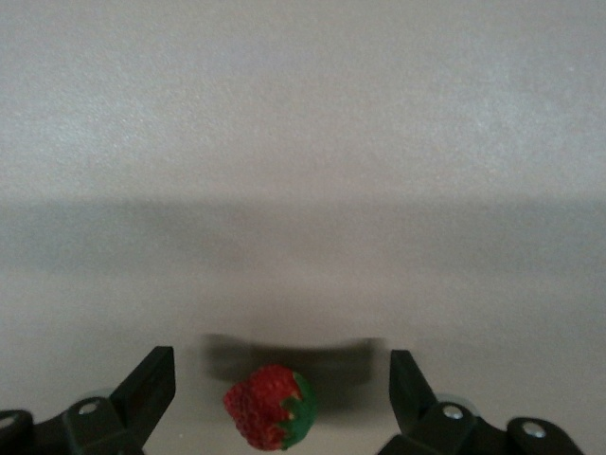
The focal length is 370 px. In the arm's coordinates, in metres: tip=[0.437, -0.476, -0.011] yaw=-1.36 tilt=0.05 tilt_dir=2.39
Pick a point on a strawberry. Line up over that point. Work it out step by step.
Strawberry: pixel (269, 406)
Where the gripper would land: (283, 370)
Offset right in the picture ≈ -0.002 m
Offset up in the picture ≈ -0.002 m
Picture right, in the arm's axes = (cos(yaw), sin(yaw)) = (cos(-1.36), sin(-1.36)) = (0.209, -0.978)
Picture up, in the arm's axes = (-sin(yaw), cos(yaw)) = (0.978, 0.209)
Move = offset right × picture right + offset up × picture up = -0.002 × (0.209, -0.978) + (-0.002) × (0.978, 0.209) = (-0.002, 0.002) m
Goal = tip + move = (0.437, -0.476) + (-0.002, 0.002) = (0.435, -0.474) m
Distance to move = √((-0.002)² + 0.002²) = 0.003 m
Lined up to begin with (within 0.02 m)? 0.003 < 0.02, so yes
